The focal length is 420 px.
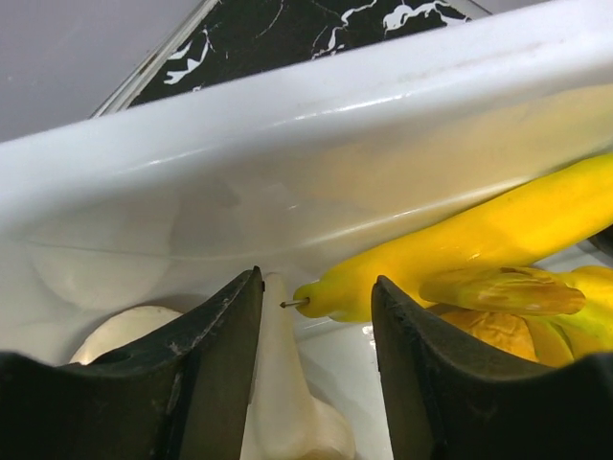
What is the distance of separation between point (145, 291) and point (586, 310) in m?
0.17

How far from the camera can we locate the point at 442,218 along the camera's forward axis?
0.19 m

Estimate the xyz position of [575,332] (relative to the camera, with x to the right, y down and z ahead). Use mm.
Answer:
(104, 39, 154)

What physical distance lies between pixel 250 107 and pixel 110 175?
0.099 feet

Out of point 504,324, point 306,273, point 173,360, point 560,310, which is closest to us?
point 173,360

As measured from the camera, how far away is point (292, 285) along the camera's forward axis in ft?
0.65

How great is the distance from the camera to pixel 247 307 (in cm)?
12.6

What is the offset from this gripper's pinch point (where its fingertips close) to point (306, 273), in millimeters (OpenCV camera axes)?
(-3, 0, 47)

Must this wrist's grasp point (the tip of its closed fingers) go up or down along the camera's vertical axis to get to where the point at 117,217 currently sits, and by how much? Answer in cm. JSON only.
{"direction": "up", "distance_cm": 2.3}

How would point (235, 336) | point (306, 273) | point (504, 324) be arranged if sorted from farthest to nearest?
point (306, 273)
point (504, 324)
point (235, 336)

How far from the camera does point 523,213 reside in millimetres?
176

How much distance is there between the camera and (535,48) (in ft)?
0.27

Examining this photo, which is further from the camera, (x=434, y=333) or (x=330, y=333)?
(x=330, y=333)

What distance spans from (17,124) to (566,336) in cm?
28.2

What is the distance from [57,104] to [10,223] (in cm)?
17.7

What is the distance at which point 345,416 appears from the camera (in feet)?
0.67

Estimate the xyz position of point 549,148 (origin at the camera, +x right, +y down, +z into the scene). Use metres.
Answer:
(0.088, -0.030, 0.147)

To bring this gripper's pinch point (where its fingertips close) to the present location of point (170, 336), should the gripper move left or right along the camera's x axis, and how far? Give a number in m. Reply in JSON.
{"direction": "left", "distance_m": 0.033}

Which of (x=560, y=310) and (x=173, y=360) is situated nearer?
(x=173, y=360)

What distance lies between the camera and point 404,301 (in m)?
0.11

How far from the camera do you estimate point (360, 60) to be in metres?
0.08

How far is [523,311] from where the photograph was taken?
0.441 ft

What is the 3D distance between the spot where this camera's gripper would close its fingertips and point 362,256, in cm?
4.2

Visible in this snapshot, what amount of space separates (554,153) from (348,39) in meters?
0.14

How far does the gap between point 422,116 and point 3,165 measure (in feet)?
0.28

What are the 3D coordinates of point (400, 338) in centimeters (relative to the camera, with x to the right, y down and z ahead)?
(2.2, 2.5, 9.4)

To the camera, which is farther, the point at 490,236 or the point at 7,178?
the point at 490,236
